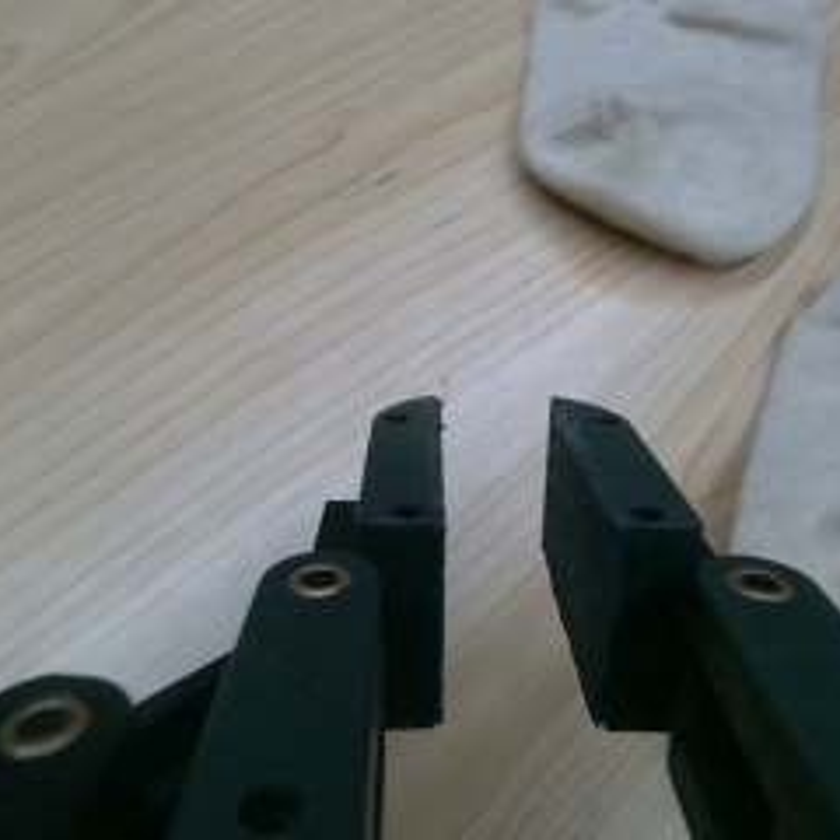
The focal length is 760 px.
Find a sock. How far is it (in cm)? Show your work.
Position in the image: (670, 124)
Endpoints: (519, 133), (817, 133)
Size in the image = 817 - 519 = 298 px
Real size ≈ 8.2 cm
Depth = focal length · real size / size in the image = 760 · 8.2 / 298 = 20.9 cm
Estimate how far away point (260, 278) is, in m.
0.18
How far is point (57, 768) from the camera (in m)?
0.05
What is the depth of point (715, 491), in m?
0.15
